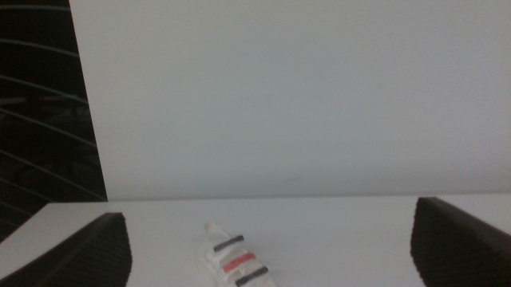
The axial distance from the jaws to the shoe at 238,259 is 8.2 inches.
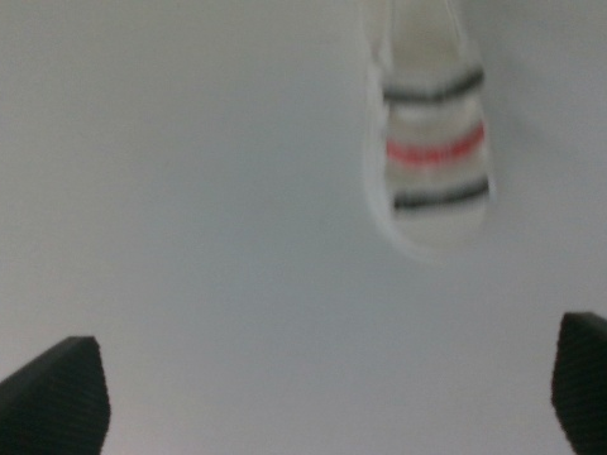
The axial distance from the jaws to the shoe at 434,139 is 5.9 inches.
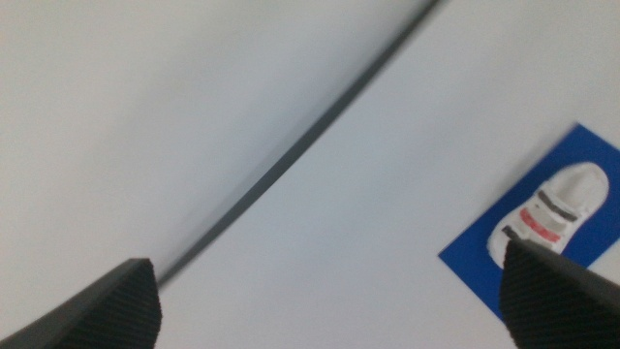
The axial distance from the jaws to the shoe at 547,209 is 10.9 inches.
